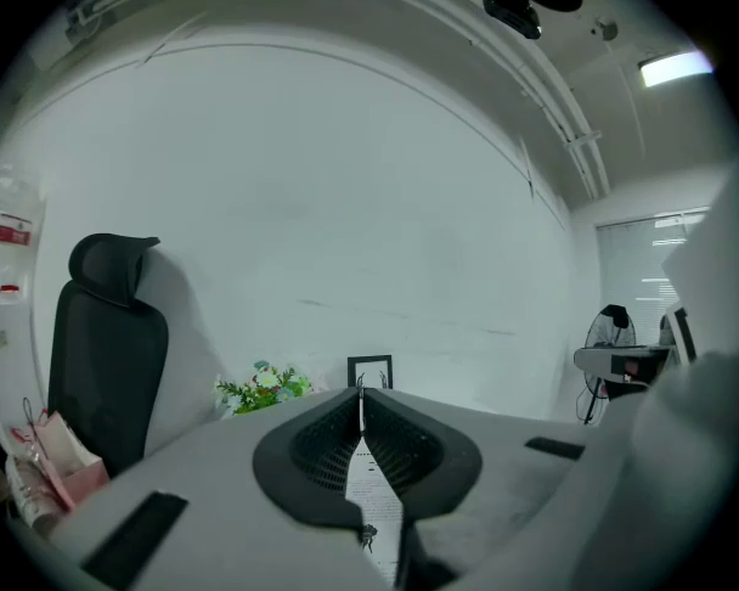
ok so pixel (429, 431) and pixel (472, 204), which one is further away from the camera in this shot pixel (472, 204)
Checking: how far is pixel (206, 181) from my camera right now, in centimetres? about 34.0 cm
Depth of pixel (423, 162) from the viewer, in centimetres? about 60.1 cm
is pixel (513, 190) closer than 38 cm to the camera no
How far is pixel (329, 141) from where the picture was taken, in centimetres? about 46.9 cm
